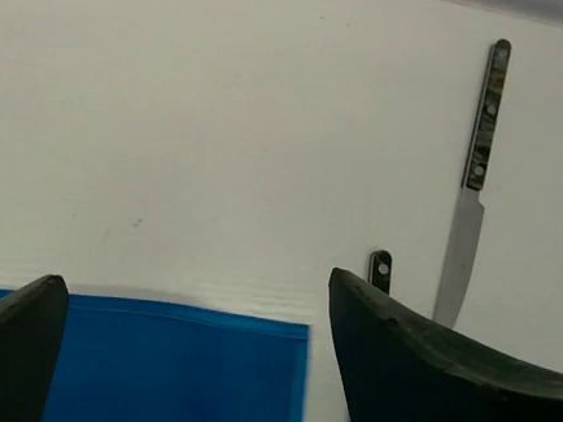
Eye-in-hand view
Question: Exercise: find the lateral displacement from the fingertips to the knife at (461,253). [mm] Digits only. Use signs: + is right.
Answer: 169

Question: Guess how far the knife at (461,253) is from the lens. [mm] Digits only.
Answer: 336

